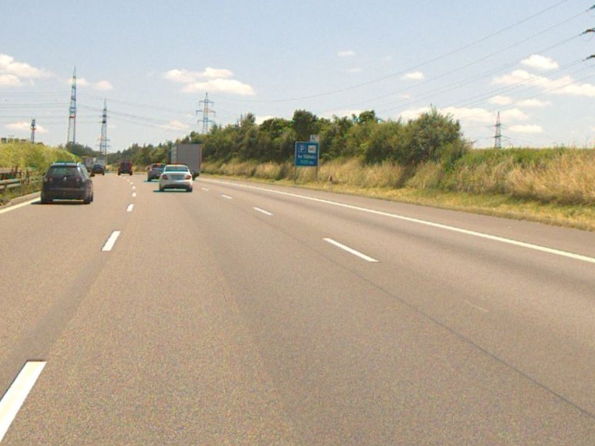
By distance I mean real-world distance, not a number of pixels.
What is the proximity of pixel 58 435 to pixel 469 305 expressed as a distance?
7.52 m

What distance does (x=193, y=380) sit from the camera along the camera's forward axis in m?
8.56

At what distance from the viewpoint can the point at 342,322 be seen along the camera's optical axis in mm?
11875

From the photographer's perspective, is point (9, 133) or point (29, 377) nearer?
point (29, 377)

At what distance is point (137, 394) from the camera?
315 inches

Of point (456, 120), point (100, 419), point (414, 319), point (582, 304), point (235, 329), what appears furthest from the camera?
point (456, 120)

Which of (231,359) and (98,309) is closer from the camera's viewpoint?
(231,359)

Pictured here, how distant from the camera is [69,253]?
19920 millimetres

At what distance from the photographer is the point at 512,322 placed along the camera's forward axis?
40.2ft

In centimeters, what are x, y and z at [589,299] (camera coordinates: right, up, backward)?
(338, -84, -1452)

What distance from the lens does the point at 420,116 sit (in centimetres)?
7427

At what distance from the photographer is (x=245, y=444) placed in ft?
22.0

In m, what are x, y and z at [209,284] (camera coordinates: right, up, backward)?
(-1.11, -0.73, -15.30)

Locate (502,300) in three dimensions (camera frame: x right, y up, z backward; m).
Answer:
(2.31, -0.84, -14.11)

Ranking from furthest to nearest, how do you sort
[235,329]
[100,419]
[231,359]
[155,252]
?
[155,252], [235,329], [231,359], [100,419]

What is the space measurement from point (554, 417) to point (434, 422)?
0.76 m

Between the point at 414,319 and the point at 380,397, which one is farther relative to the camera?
the point at 414,319

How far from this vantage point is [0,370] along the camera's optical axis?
29.0ft

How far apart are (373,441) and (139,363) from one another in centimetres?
284

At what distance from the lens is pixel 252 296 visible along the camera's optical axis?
14.0m

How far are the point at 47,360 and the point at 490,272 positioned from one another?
9.77 m

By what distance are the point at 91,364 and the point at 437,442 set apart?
3.30 meters

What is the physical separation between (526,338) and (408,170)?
61.9m
